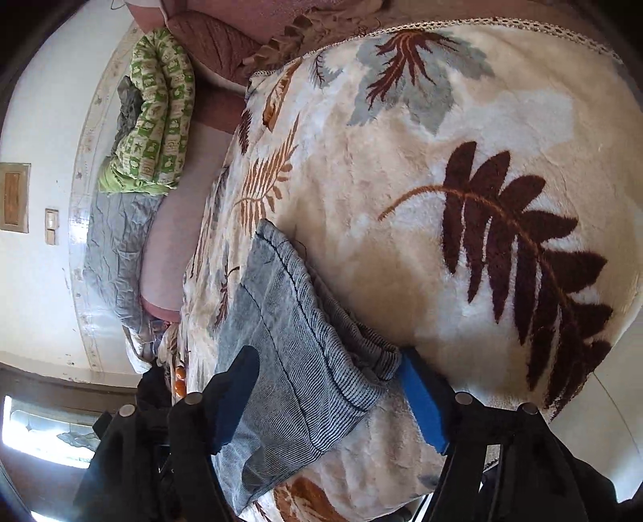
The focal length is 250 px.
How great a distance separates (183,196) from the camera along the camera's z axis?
1.875 ft

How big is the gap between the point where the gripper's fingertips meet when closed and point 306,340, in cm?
1.4

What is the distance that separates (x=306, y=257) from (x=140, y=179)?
1.744 feet

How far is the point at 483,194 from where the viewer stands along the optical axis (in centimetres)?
8.3

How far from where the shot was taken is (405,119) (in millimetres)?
115

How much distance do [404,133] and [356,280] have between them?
0.090 meters

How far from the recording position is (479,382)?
8.0 cm

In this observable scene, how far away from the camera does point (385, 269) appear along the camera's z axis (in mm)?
119

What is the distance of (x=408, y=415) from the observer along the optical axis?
103 mm

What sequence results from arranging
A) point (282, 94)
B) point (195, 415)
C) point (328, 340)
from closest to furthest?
point (195, 415)
point (328, 340)
point (282, 94)

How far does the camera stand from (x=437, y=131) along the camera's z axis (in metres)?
0.099

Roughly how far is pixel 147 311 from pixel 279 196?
86.7cm

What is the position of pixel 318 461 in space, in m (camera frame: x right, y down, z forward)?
(-0.005, 0.130, 0.144)

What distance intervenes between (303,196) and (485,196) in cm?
14.6

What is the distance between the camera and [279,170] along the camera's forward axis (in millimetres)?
247

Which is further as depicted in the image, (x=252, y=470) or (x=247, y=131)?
(x=247, y=131)

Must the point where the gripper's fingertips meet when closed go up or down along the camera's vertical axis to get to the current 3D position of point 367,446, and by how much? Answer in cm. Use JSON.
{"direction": "down", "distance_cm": 5.7}

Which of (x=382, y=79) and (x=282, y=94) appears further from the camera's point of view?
(x=282, y=94)

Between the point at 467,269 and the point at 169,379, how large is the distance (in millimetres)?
1067

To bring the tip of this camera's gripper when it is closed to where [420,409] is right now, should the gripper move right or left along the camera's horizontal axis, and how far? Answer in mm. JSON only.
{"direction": "right", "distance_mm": 35}

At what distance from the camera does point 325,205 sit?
166 mm

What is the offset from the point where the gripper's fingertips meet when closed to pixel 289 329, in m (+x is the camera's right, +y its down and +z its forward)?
(-0.025, -0.007, 0.025)

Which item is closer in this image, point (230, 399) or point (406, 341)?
point (230, 399)

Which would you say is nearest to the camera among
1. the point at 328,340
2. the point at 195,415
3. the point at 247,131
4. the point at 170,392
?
the point at 195,415

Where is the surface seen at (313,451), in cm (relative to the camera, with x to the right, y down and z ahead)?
(-0.8, 10.2, 12.5)

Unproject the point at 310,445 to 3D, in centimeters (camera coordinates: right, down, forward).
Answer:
(-0.9, 9.8, 12.6)

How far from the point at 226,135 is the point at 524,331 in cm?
69.7
